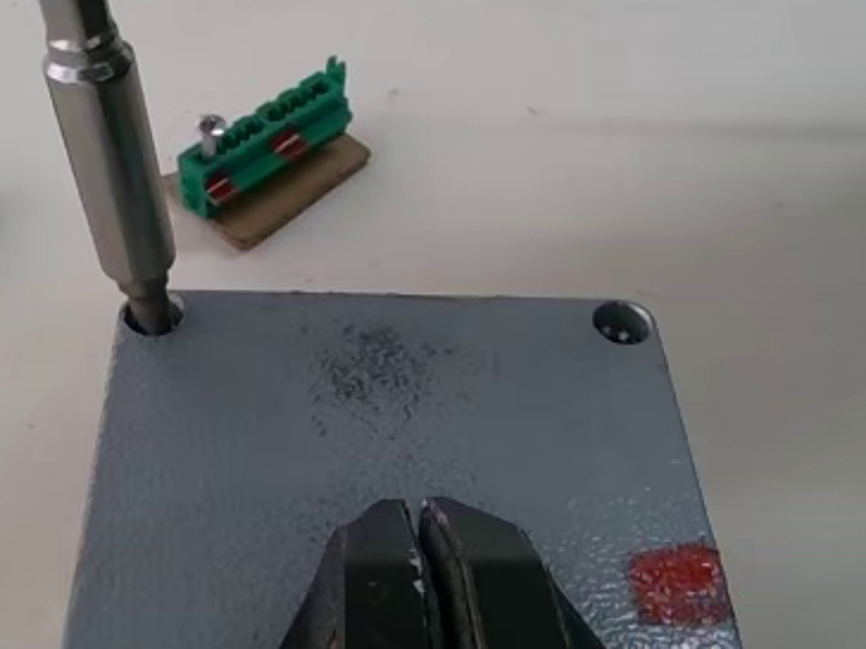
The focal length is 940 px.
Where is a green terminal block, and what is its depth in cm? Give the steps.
Pixel: (308, 115)
Opposite edges: (181, 193), (344, 91)
Size in the image = sqrt((344 - 181)^2 + (193 - 91)^2) = 192 px
Actual size: about 4.4 cm
Depth = focal length * actual size / size in the image = 940 * 4.4 / 192 = 21.5 cm
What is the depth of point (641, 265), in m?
0.212
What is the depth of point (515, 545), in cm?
8.5
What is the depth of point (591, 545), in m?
0.108
